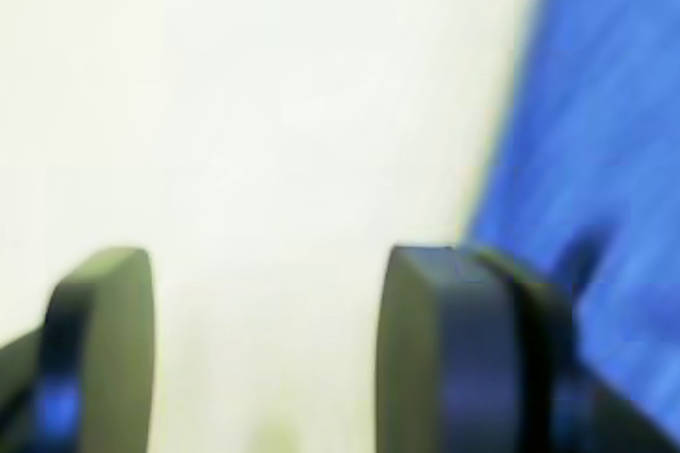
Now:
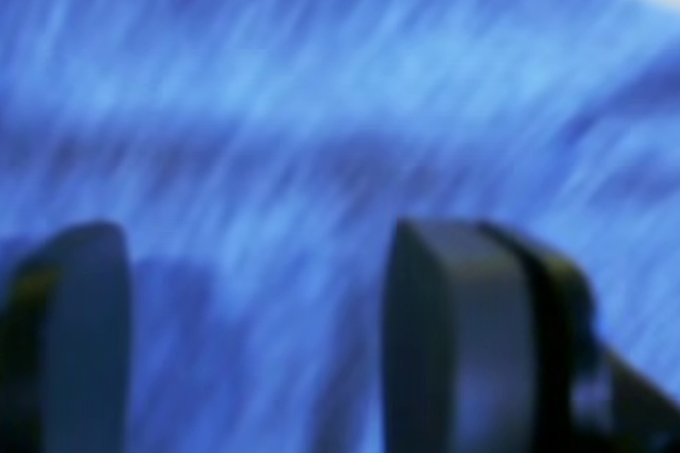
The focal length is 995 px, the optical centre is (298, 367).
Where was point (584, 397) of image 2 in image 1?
on the gripper
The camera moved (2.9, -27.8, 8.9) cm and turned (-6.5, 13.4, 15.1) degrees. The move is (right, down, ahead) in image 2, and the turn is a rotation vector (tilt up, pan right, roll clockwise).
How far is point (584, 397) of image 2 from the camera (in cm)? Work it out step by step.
Match in image 1: it moves with the camera, so can't triangulate
Estimated depth ≈ 8.6 cm
